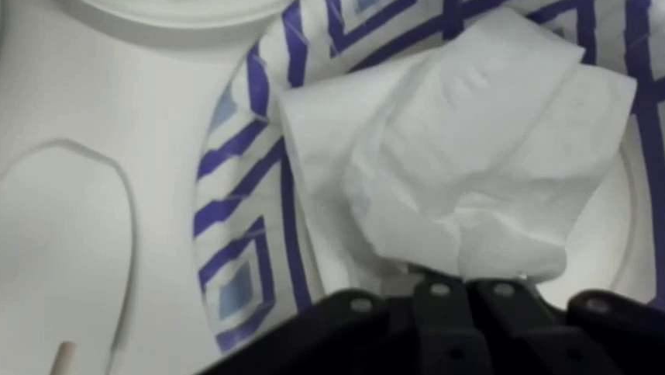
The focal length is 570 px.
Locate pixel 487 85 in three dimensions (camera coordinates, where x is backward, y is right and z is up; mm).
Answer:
(-142, 39, 25)

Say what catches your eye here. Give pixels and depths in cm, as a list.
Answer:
- crumpled white napkin (453, 154): 14.0 cm

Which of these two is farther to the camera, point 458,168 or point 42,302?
point 42,302

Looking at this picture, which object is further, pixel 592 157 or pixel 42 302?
pixel 42 302

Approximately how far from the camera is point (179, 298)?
0.606 ft

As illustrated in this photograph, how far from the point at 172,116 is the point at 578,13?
0.123 metres

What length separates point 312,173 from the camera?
0.154 meters

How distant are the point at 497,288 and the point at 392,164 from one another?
3.9cm

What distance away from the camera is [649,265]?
0.169 metres

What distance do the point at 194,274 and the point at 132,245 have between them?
23 mm

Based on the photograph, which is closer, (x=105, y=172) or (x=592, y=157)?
(x=592, y=157)

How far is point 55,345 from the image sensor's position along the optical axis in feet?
0.619

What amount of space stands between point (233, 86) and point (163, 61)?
0.036 meters

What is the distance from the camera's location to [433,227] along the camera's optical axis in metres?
0.142

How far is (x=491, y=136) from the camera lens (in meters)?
0.140

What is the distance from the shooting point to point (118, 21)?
0.606ft

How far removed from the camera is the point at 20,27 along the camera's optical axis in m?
0.188

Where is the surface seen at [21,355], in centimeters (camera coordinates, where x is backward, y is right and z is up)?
(-19.0, -10.5, -5.6)
